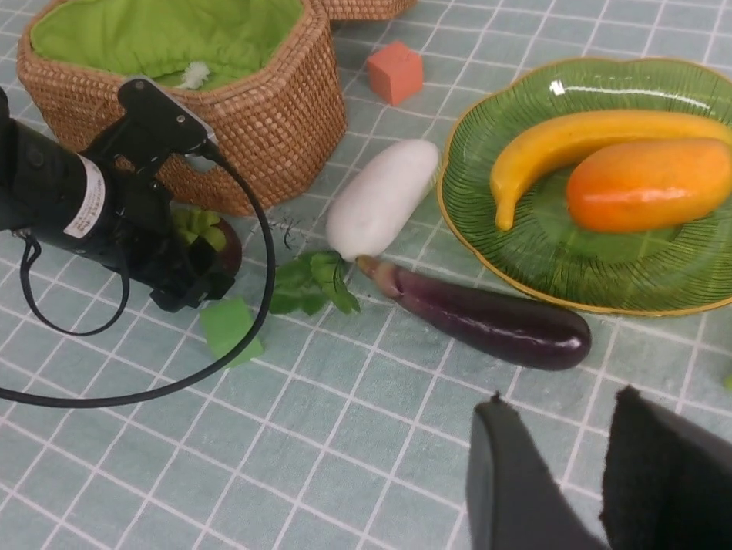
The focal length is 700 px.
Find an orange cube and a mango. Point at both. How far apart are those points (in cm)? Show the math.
Orange cube: pixel (395, 69), depth ≈ 63.4 cm
Mango: pixel (649, 184), depth ≈ 46.9 cm
Difference across the image ≈ 19.3 cm
Depth difference = 63.4 - 46.9 = 16.5 cm
Straight-line distance = √(difference across the image² + depth difference²) = √(19.3² + 16.5²) = 25.4 cm
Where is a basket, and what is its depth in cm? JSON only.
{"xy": [272, 113], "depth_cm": 53.0}
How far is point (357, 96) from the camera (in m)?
0.675
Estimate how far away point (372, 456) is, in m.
0.461
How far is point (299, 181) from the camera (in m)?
0.601
